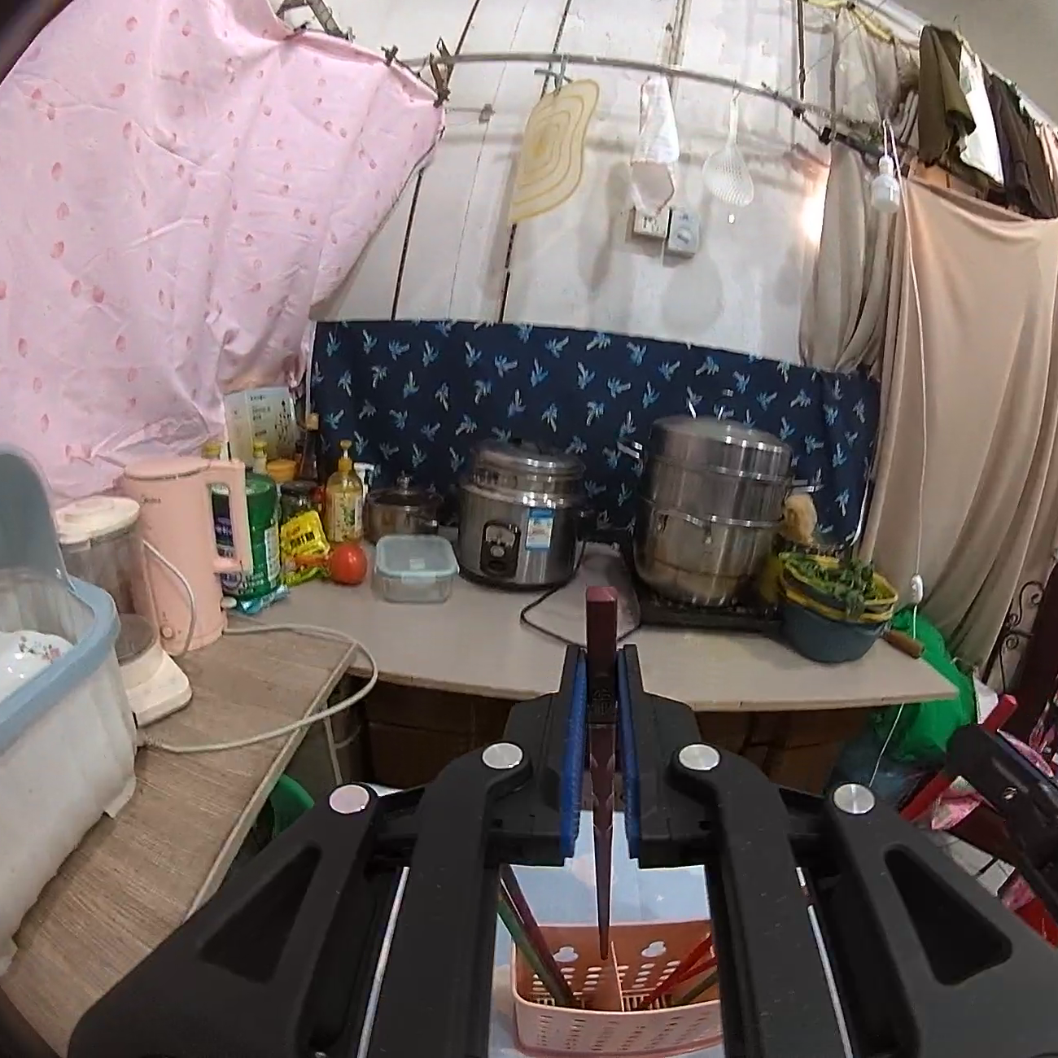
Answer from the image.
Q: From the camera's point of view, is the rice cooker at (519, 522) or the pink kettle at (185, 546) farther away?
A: The rice cooker
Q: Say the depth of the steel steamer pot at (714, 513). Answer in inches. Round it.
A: About 33 in
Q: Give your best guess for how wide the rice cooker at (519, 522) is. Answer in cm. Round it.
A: About 23 cm
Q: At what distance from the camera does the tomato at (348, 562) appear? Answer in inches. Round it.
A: About 33 in
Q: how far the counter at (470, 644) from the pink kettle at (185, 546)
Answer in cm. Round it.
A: About 45 cm
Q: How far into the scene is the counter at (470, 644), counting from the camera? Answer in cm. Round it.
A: About 74 cm
